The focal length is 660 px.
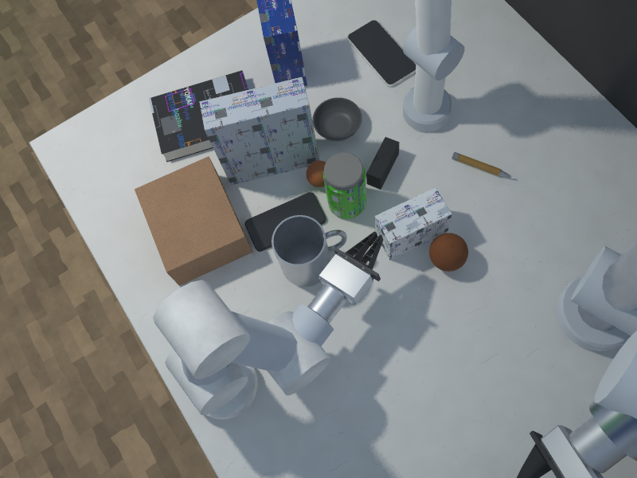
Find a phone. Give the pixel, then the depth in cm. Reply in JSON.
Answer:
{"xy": [381, 53], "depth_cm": 133.7}

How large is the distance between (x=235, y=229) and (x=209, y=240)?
0.161ft

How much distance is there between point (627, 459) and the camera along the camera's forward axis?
103.1cm

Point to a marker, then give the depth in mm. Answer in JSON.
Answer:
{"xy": [480, 165], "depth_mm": 1221}

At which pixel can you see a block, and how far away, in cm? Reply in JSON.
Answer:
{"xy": [382, 162], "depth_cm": 120.6}

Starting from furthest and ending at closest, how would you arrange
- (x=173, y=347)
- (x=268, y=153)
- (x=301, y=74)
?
1. (x=301, y=74)
2. (x=268, y=153)
3. (x=173, y=347)

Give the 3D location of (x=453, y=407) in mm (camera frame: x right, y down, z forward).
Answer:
(221, 276, 1082)

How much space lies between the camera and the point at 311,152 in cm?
122.1

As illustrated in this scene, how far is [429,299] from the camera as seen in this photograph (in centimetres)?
115.1

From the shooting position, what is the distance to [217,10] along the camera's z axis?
2352mm

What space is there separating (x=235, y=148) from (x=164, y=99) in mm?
259

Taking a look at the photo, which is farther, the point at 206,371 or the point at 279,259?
the point at 279,259

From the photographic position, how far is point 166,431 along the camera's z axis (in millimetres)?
1831

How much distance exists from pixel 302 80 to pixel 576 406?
69.2 centimetres

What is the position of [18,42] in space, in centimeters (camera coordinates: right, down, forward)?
(-107.9, -70.6, 237.9)

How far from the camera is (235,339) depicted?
83.4 cm

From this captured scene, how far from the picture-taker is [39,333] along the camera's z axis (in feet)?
6.458

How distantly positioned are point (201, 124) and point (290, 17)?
267 mm

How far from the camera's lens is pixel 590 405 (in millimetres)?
745

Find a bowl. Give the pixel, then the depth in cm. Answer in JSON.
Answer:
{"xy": [337, 119], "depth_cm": 129.6}

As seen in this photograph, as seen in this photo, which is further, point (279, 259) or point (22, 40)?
point (22, 40)
